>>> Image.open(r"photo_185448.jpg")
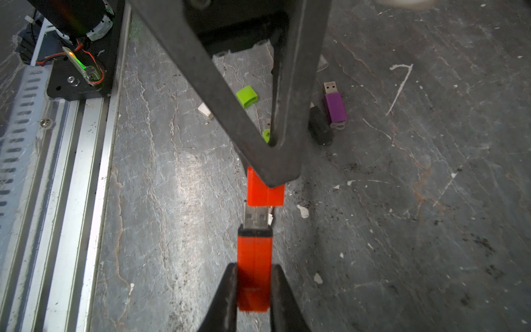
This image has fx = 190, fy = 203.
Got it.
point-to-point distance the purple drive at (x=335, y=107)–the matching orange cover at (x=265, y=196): 15.1 cm
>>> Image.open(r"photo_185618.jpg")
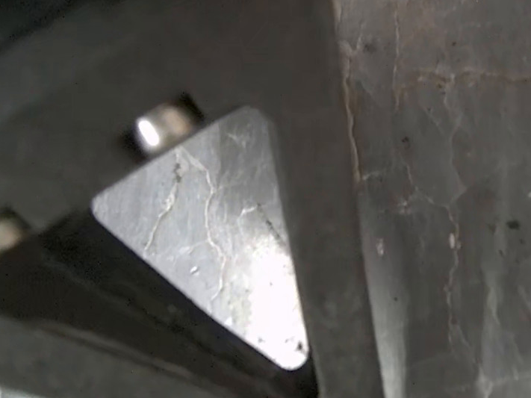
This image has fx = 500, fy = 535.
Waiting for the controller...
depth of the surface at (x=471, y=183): 11.8 cm
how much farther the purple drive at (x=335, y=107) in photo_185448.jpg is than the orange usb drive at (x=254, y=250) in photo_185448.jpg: 10.0 cm
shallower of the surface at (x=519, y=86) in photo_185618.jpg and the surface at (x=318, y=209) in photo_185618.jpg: the surface at (x=318, y=209) in photo_185618.jpg
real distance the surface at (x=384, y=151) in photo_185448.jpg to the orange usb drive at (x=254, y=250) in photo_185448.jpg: 16.7 cm
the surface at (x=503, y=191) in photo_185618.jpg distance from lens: 11.4 cm
